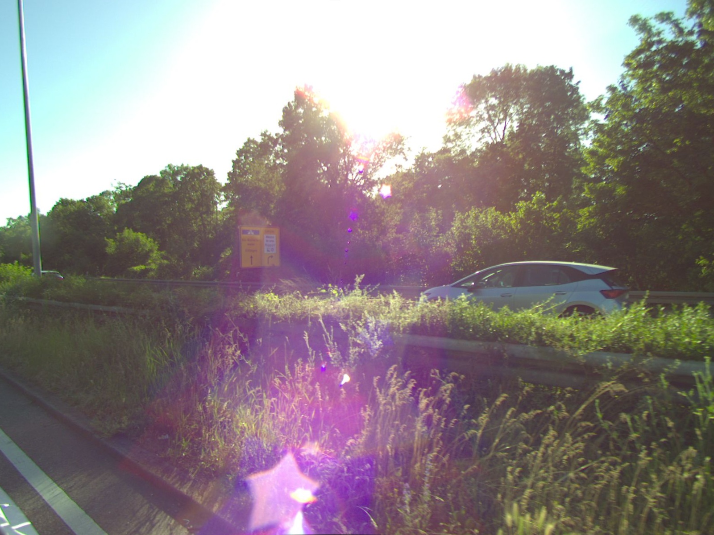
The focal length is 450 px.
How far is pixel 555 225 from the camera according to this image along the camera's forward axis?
1895cm

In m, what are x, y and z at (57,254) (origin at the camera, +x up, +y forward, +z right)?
(1.83, 61.85, -42.85)

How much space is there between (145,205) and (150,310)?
2713 inches

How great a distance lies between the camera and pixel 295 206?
1213 inches

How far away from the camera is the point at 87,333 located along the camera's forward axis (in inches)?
316

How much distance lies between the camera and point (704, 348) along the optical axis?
9.59ft

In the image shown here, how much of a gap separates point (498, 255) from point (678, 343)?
16378mm

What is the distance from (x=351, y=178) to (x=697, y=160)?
29.7 metres

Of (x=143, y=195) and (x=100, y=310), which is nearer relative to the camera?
(x=100, y=310)

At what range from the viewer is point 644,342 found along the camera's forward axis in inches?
129

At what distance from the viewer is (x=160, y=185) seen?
70.1m

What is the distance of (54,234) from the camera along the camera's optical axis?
208 feet

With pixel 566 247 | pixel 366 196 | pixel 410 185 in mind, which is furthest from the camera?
pixel 410 185

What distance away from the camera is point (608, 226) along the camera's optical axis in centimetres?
1496

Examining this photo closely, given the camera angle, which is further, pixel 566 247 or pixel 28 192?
pixel 566 247

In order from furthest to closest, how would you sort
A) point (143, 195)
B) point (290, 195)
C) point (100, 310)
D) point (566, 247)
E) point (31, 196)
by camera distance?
point (143, 195) → point (290, 195) → point (566, 247) → point (31, 196) → point (100, 310)

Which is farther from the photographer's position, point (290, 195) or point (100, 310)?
point (290, 195)

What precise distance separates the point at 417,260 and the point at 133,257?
3427cm

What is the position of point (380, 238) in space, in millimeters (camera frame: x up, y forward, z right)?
(2164, 34297, 1770)

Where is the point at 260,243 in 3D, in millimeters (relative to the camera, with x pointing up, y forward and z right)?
(1292, 24525, -5350)

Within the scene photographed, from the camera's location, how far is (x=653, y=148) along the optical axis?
52.1 ft

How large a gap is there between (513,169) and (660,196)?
83.1 feet

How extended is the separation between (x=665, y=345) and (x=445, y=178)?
4021 centimetres
